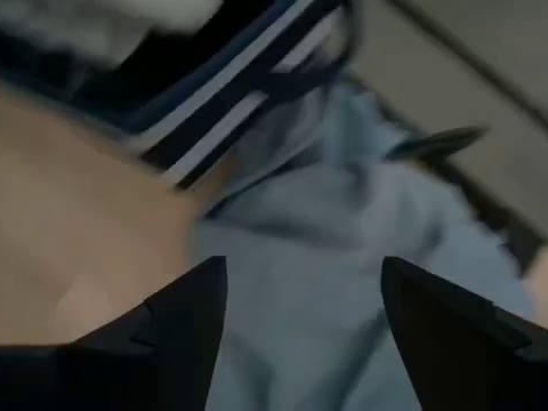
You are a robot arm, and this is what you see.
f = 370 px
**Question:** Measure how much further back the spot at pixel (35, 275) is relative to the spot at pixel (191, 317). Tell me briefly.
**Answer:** Looks like 28.8 centimeters.

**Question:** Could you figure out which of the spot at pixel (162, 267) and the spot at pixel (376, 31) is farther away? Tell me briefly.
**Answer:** The spot at pixel (376, 31), it's more distant.

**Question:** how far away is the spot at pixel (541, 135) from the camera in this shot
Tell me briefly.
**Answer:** Maybe 153.7 centimeters.

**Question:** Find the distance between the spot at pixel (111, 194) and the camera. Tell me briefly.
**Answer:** 38.7 centimeters.

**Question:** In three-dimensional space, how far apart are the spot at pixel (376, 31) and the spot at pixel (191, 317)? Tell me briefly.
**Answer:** Best guess: 166.6 centimeters.

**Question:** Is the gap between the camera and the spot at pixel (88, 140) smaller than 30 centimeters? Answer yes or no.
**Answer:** No.

